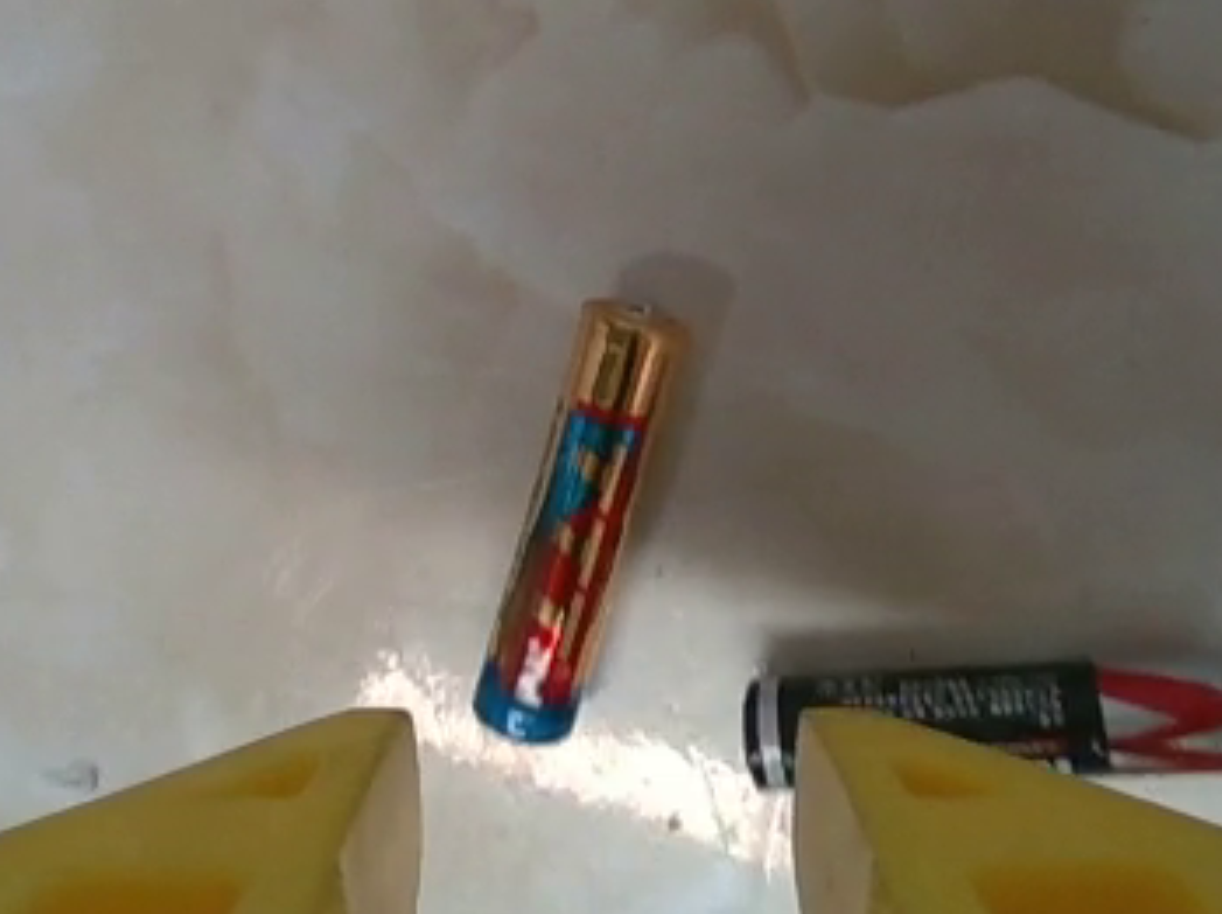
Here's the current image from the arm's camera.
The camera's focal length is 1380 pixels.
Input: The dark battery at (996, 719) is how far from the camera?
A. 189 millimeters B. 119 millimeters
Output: B
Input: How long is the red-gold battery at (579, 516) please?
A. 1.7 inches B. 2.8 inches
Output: A
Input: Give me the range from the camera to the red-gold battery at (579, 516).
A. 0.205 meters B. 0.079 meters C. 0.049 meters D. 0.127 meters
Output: D
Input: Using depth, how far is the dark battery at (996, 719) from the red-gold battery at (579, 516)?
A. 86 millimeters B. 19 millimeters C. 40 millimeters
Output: C
